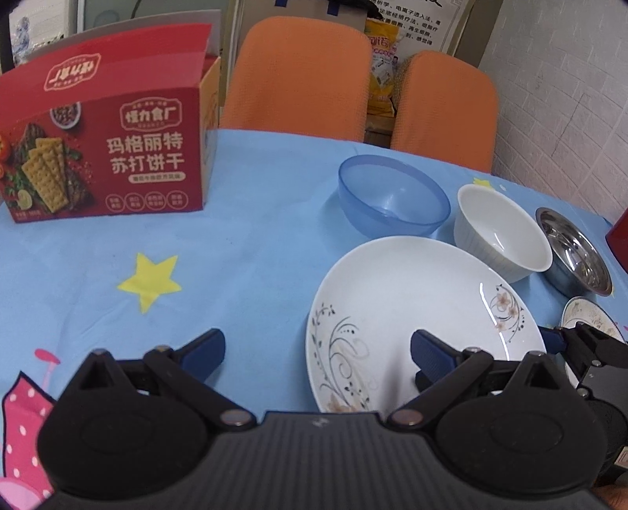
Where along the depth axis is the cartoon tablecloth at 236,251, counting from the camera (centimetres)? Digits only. 20.9
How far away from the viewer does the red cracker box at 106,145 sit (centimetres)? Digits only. 15.9
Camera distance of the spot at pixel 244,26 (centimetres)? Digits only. 71.8
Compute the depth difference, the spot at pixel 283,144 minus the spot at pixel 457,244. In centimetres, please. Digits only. 7.8
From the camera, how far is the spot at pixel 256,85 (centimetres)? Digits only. 63.1
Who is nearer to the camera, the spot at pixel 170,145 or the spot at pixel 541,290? spot at pixel 170,145
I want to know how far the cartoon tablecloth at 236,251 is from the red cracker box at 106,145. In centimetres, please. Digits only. 13.3
